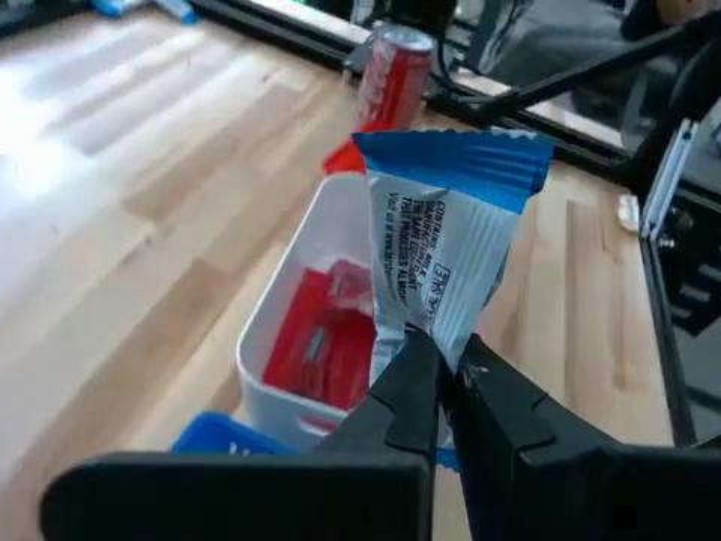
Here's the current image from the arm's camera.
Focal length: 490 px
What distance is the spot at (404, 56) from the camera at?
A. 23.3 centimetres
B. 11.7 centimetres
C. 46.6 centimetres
C
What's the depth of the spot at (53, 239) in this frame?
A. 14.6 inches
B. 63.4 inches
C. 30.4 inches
A
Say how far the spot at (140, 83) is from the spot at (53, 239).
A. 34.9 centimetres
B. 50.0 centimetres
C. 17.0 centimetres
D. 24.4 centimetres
D
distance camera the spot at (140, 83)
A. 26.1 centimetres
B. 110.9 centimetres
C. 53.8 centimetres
C
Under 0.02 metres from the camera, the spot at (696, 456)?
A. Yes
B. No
B
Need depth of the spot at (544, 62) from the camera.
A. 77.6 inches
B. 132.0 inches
A
